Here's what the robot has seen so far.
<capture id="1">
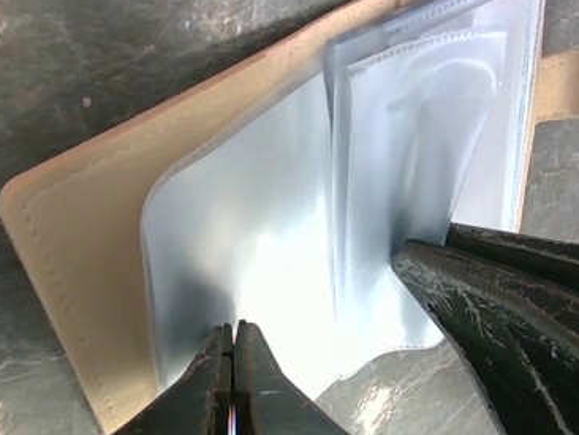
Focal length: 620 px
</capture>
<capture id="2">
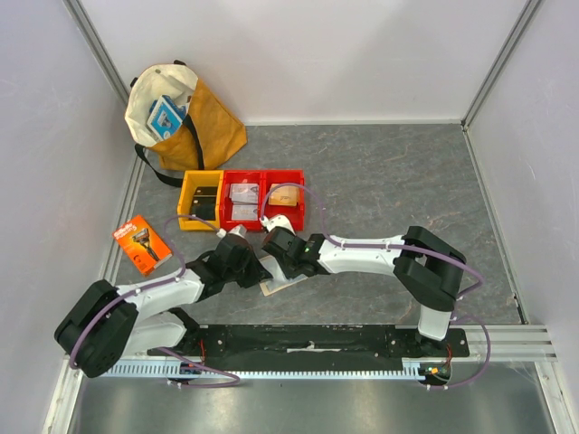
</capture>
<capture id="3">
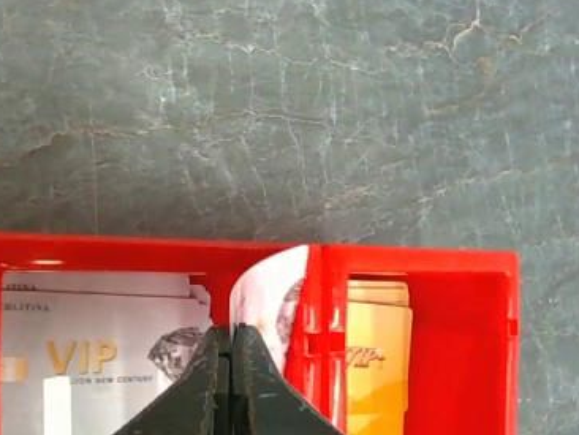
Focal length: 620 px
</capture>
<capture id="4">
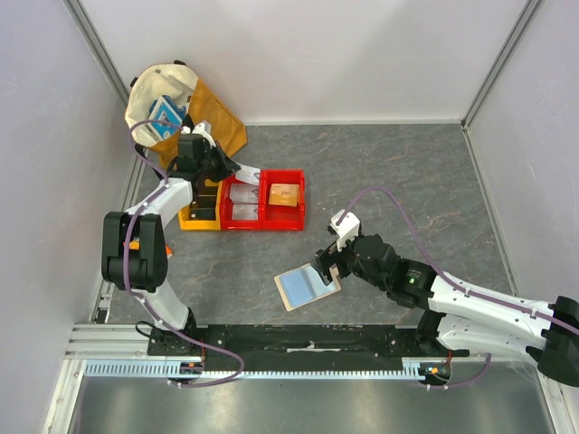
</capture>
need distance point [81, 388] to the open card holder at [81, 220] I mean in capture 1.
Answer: 1.6 inches
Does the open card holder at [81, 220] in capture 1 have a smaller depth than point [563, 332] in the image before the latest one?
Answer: yes
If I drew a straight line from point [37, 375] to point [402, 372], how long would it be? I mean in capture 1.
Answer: 5.5 inches
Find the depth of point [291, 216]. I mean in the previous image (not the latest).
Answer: 12.3 inches
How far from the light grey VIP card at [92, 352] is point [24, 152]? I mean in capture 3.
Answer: 3.2 inches
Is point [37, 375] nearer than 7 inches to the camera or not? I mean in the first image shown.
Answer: yes
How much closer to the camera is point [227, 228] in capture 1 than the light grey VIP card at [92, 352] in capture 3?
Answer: 3.4 inches
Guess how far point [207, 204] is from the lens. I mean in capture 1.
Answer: 5.1 inches
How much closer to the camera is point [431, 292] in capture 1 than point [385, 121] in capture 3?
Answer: 7.8 inches
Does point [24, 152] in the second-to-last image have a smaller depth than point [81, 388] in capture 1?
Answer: no
